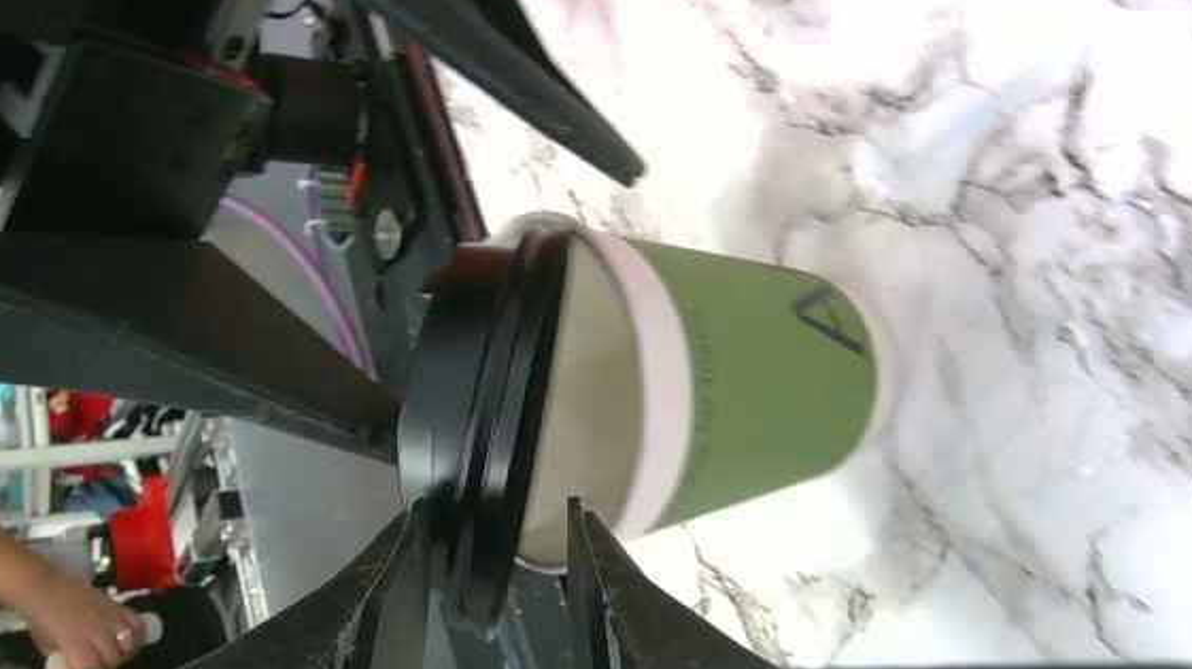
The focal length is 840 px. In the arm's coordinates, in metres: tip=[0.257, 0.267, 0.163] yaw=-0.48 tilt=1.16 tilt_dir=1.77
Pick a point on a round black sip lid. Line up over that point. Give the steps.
Round black sip lid: pixel (470, 423)
Going straight down, the gripper lands at: (500, 532)
Error right in the picture: about -0.003 m
Error up in the picture: about 0.020 m
Picture right, in the arm's axes = (cos(yaw), sin(yaw)) = (cos(-0.48), sin(-0.48)) = (0.887, -0.462)
Picture up, in the arm's axes = (-sin(yaw), cos(yaw)) = (0.462, 0.887)
Move = error right * picture right + error up * picture up = -0.003 * (0.887, -0.462) + 0.020 * (0.462, 0.887) = (0.007, 0.019) m
Goal = tip + move = (0.257, 0.267) + (0.007, 0.019) = (0.264, 0.286) m
Distance to move = sqrt(0.007^2 + 0.019^2) = 0.02025 m
Lined up to begin with (within 0.02 m)? 0.02025 >= 0.02, so no
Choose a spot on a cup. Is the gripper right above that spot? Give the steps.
Cup: pixel (717, 376)
Going straight down, the gripper lands at: (500, 532)
Error right in the picture: about 0.002 m
Error up in the picture: about 0.027 m
Picture right, in the arm's axes = (cos(yaw), sin(yaw)) = (cos(-0.48), sin(-0.48)) = (0.887, -0.462)
Picture up, in the arm's axes = (-sin(yaw), cos(yaw)) = (0.462, 0.887)
Move = error right * picture right + error up * picture up = 0.002 * (0.887, -0.462) + 0.027 * (0.462, 0.887) = (0.014, 0.023) m
Goal = tip + move = (0.257, 0.267) + (0.014, 0.023) = (0.271, 0.290) m
Distance to move = sqrt(0.014^2 + 0.023^2) = 0.027 m
Lined up (within 0.02 m)? 0.027 >= 0.02, so no
